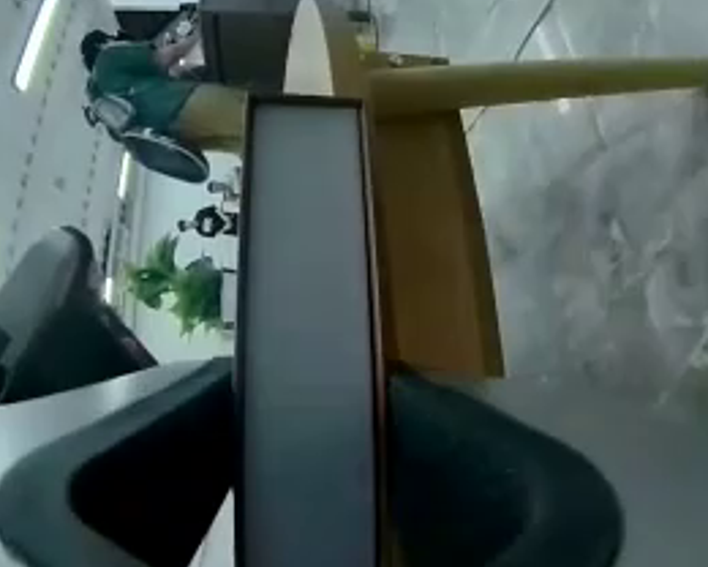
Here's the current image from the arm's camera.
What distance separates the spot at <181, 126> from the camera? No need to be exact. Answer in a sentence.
Measured from the camera, the spot at <181, 126> is 155 centimetres away.
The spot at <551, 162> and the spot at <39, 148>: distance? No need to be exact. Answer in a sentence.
In the real scene, the spot at <551, 162> and the spot at <39, 148> are separated by 464 centimetres, point to point.
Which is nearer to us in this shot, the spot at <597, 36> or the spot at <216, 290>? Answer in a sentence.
Of the spot at <597, 36> and the spot at <216, 290>, the lower depth value goes to the spot at <597, 36>.
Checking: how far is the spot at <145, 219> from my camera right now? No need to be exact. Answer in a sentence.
The z-distance from the camera to the spot at <145, 219> is 497 centimetres.
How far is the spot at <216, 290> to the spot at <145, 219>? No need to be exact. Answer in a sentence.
The spot at <216, 290> and the spot at <145, 219> are 490 centimetres apart.
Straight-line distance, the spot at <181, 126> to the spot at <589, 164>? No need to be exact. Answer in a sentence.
A straight line from the spot at <181, 126> to the spot at <589, 164> would be 156 centimetres long.
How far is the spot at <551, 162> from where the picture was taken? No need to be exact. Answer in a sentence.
The spot at <551, 162> lies at roughly 63 centimetres from the camera.
